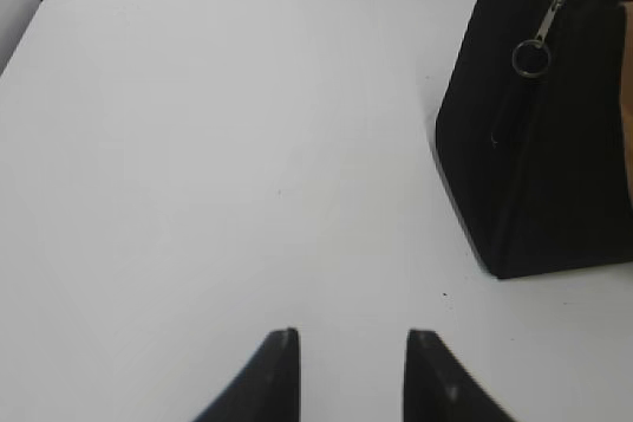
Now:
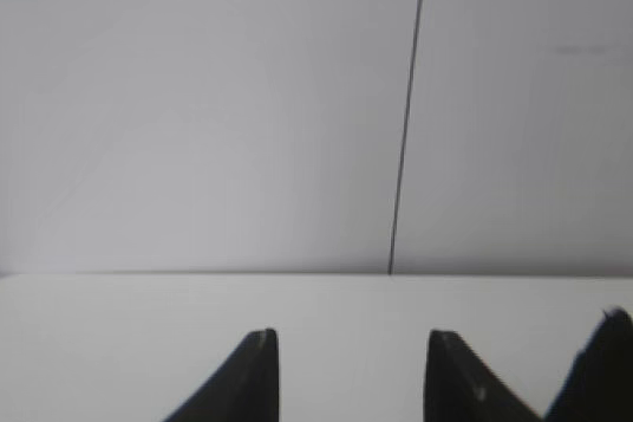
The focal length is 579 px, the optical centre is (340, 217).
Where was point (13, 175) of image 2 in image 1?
out of view
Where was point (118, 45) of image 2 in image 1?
out of view
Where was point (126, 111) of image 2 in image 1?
out of view
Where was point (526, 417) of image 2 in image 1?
on the gripper
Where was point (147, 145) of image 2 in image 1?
out of view
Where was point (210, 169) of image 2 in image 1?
out of view
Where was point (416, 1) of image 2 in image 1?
out of view
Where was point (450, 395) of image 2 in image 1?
on the gripper
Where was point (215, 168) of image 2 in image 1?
out of view
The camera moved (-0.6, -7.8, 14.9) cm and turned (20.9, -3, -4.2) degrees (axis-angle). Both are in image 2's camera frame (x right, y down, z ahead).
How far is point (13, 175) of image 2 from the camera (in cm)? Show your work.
Match in image 1: out of view, so can't triangulate
Depth by eye ≈ 56.0 cm
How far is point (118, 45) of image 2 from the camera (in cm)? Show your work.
Match in image 1: out of view, so can't triangulate
Depth by eye ≈ 50.9 cm
